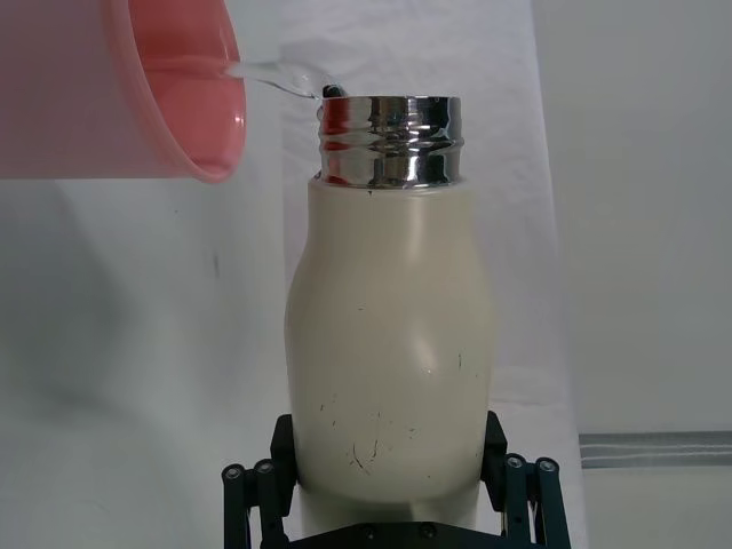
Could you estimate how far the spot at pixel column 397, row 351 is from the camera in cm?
Around 12.0 cm

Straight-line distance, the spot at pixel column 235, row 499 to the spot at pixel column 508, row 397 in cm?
Around 41.3 cm

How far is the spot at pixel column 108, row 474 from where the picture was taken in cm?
Around 19.4 cm

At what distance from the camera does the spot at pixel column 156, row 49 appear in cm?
Around 14.4 cm

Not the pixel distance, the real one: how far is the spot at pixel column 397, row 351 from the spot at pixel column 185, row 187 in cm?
Around 21.5 cm

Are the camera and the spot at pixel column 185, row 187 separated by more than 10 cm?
Yes

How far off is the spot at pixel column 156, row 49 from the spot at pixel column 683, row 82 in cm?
Around 91.3 cm

